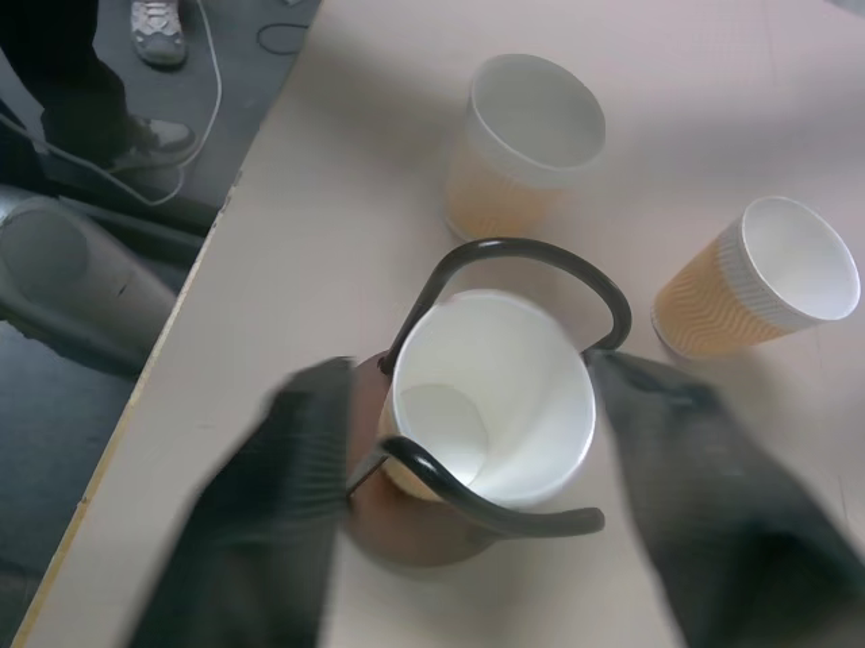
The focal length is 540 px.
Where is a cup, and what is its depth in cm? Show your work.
Pixel: (800, 259)
Opposite edges: (732, 224), (767, 339)
Apparent size = sqrt((767 - 732)^2 + (339 - 224)^2) = 120 px
Physical size: about 6.6 cm
Distance from the camera = focal length * physical size / apparent size = 540 * 6.6 / 120 = 29.7 cm
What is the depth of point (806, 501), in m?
0.069
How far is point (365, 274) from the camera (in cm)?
29.5
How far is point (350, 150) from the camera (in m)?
0.328
